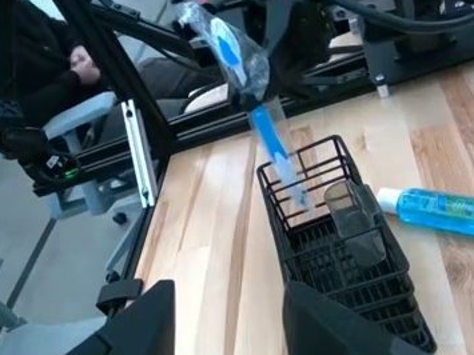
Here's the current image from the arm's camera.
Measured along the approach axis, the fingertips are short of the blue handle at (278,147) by 22.3 centimetres.
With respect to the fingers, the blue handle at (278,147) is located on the right.
